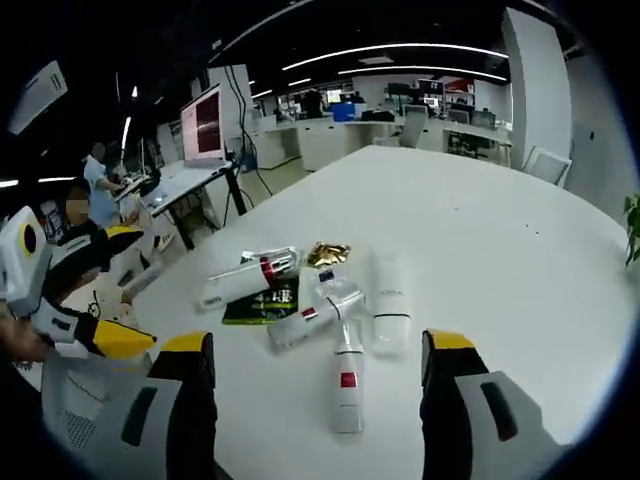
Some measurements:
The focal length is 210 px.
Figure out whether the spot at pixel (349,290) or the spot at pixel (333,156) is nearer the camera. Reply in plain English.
The spot at pixel (349,290) sits closer.
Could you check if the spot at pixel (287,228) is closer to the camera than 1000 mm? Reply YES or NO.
YES
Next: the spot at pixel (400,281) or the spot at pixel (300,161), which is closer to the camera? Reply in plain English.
The spot at pixel (400,281) is the nearer one.
